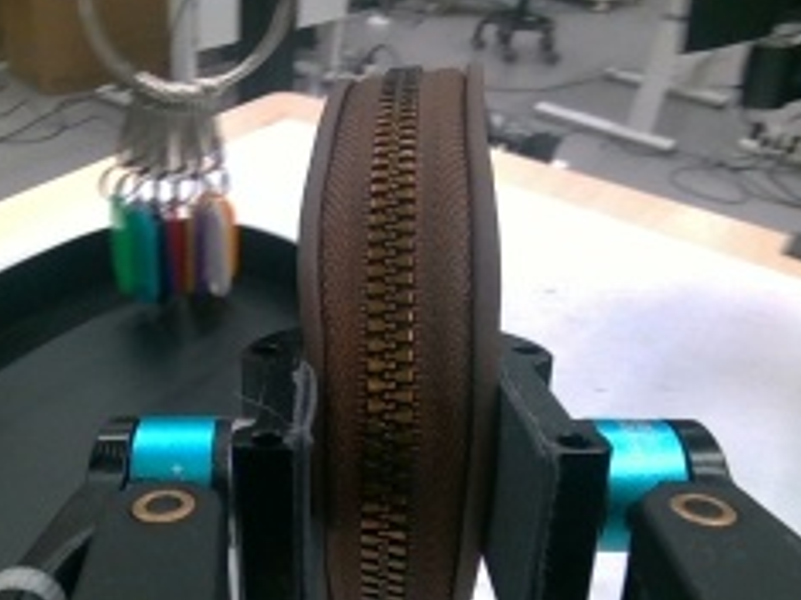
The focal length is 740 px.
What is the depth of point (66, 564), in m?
0.074
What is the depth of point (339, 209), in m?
0.092
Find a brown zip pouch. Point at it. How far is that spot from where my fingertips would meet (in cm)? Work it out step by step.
Where the fingertips would meet: at (387, 434), depth ≈ 11.4 cm
Brown zip pouch: at (397, 226), depth ≈ 8.9 cm
Forward = object depth − fingertip depth = 8.9 − 11.4 = -2.5 cm
Right of the fingertips ≈ -0.1 cm
Down from the fingertips ≈ -2.7 cm
Straight-line distance = √(forward² + right² + down²) = √((-2.5)² + (-0.1)² + (-2.7)²) = 3.7 cm
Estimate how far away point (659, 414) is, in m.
0.332
